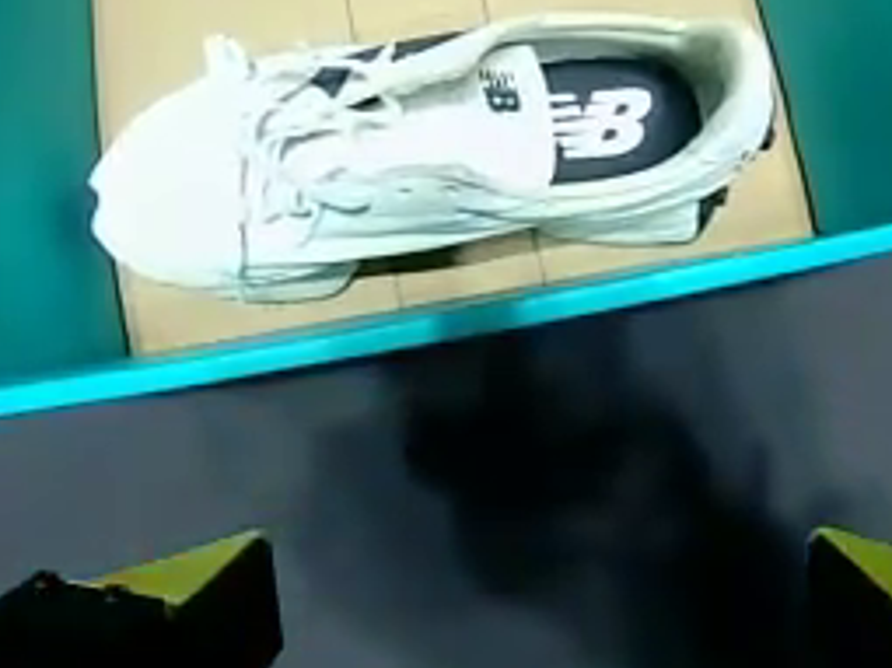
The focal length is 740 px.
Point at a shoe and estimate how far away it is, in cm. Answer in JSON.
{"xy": [575, 124], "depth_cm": 30.8}
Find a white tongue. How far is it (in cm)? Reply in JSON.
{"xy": [480, 124], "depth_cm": 26.4}
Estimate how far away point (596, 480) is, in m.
0.36
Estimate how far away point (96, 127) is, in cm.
32.9
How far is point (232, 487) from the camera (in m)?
0.34
